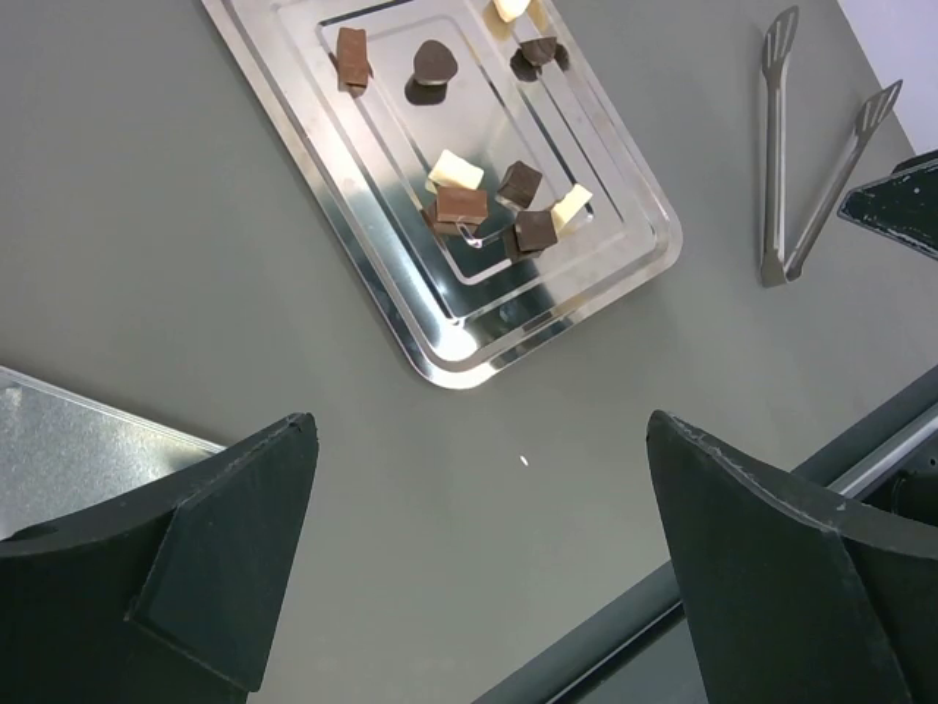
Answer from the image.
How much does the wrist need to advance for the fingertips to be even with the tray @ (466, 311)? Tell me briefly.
The axial distance from the jaws to the tray @ (466, 311) is 20.4 cm.
